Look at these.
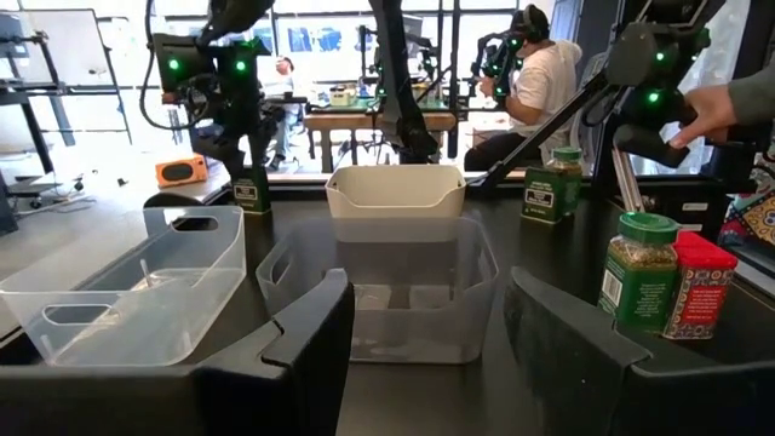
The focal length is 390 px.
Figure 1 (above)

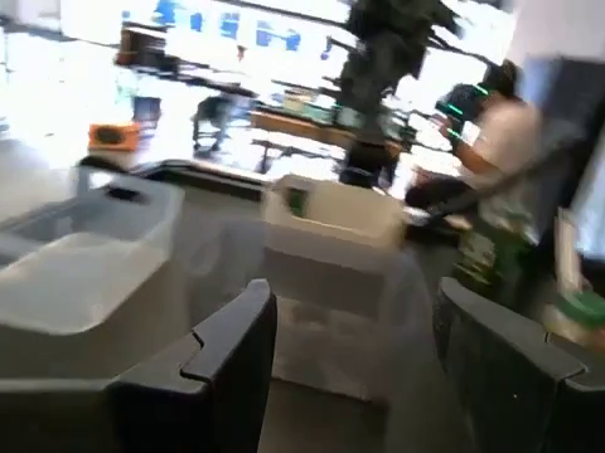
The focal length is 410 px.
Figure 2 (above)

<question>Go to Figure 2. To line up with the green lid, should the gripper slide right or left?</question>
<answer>right</answer>
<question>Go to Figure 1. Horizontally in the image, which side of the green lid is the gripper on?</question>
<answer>left</answer>
